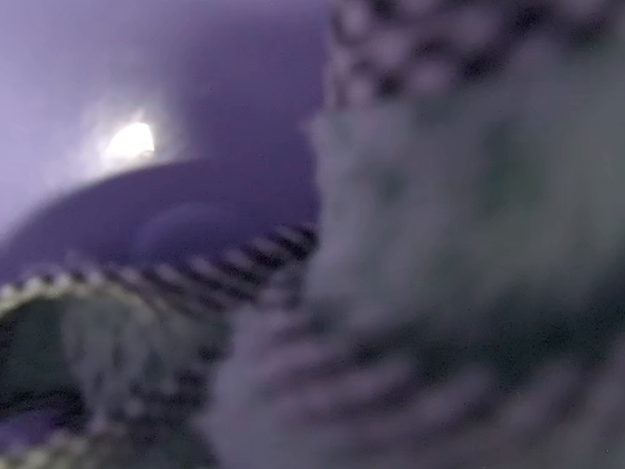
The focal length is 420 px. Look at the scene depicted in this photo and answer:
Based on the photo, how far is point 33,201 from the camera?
0.071 m

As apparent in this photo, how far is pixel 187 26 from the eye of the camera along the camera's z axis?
59 mm

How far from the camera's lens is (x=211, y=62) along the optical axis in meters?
0.061

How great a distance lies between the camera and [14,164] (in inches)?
2.68

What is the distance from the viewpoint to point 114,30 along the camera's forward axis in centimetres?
5.9

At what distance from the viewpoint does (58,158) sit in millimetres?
68

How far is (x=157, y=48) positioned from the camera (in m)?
0.061

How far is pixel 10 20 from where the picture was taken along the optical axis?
2.30 inches

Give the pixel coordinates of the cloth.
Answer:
(505,263)
